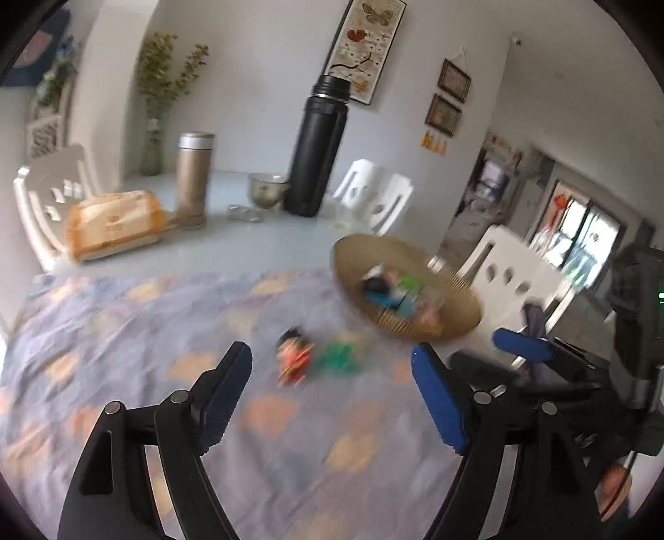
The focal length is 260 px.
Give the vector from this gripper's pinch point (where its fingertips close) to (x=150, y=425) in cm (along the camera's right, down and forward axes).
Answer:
(-5.7, 1.3, -7.4)

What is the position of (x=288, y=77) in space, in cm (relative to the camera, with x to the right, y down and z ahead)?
(-15.8, -77.7, 75.5)

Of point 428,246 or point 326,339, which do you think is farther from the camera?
point 428,246

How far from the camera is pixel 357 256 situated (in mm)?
460

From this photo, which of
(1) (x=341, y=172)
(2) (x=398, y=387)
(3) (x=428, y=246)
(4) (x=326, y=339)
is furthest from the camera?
(3) (x=428, y=246)

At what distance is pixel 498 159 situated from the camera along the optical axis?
327.4 centimetres

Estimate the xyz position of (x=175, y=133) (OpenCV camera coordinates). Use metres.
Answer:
(-0.572, -0.539, 0.712)

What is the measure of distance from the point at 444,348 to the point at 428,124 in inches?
49.55

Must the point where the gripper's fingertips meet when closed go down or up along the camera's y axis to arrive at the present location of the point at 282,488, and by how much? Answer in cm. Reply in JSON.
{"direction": "down", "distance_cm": 14.1}

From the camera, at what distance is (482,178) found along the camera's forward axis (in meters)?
3.405

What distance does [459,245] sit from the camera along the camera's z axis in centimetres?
383.0

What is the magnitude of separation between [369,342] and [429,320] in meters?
0.111

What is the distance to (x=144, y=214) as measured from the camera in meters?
0.343

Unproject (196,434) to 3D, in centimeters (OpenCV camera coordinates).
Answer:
(-4.0, 4.7, 5.9)

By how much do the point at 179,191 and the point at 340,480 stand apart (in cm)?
52.6

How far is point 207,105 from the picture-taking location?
2.314 ft

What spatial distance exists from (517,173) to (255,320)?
5.373m

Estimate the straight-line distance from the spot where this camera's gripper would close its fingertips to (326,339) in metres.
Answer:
0.199

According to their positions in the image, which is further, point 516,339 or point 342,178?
point 342,178

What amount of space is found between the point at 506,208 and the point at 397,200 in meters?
4.624

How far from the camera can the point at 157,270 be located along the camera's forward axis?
332 mm

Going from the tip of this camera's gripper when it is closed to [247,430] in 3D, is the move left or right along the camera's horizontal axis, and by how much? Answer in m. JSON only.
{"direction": "left", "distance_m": 0.074}

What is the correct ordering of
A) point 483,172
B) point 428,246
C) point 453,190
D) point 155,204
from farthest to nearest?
1. point 483,172
2. point 428,246
3. point 453,190
4. point 155,204

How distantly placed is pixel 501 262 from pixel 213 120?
1114 mm

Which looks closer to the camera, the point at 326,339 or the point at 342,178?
the point at 326,339

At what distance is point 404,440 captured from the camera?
22.3cm

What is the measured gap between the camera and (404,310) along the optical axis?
0.375 meters
